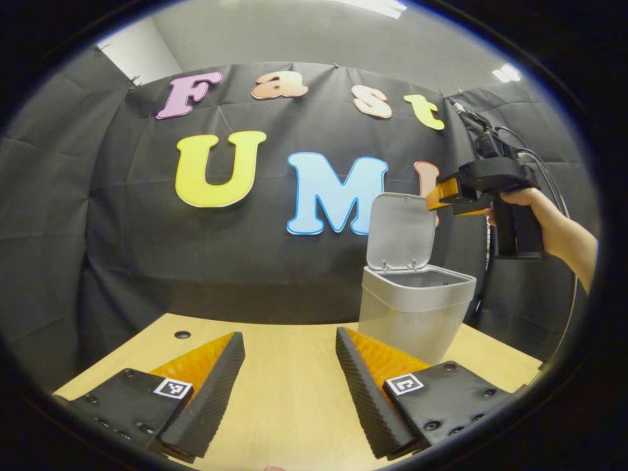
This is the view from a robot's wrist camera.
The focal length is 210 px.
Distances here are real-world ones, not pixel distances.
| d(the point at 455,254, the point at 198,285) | 50.3 in. |
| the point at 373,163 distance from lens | 32.6 in. |
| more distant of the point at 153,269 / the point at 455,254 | The point at 455,254. |
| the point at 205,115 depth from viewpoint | 27.1 in. |
